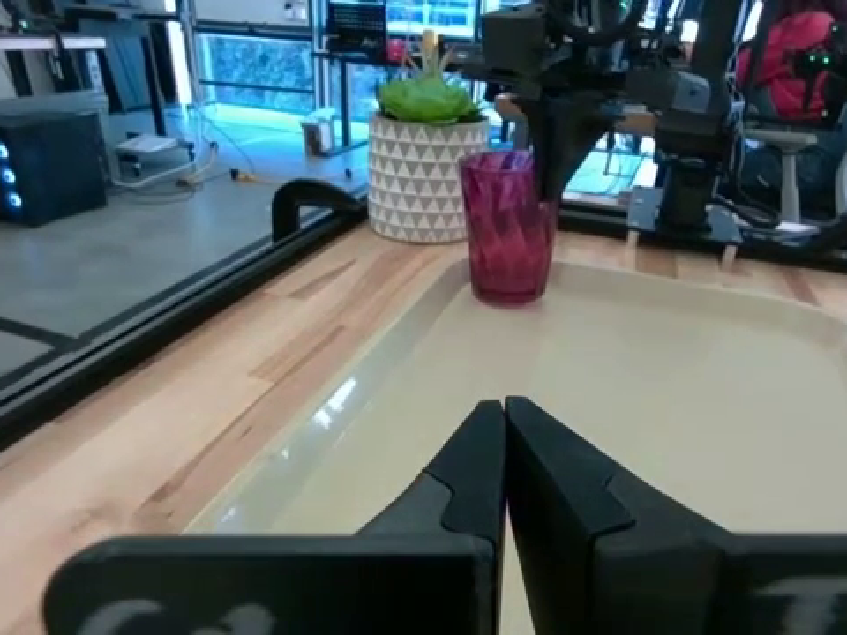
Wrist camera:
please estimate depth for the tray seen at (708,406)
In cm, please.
The depth is 38.3cm.

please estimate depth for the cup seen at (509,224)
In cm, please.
The depth is 45.1cm.

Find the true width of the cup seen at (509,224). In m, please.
It's about 0.073m across.

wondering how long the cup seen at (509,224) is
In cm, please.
Best guess, 13.0cm.

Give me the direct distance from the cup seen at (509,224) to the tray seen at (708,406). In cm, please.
Around 19.7cm, point to point.

